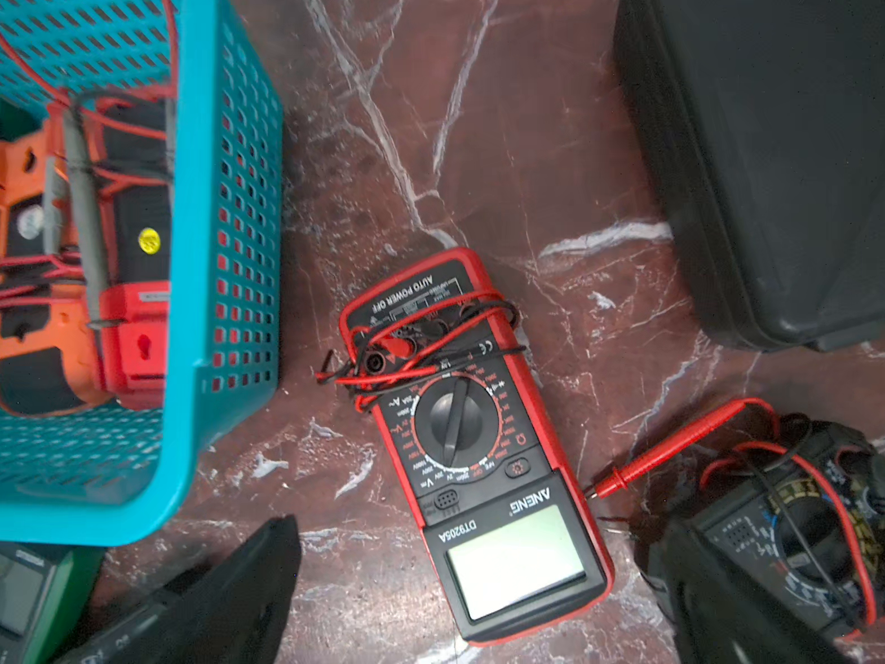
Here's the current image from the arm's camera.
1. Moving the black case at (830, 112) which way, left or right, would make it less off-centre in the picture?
left
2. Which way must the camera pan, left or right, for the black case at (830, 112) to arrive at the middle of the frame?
right
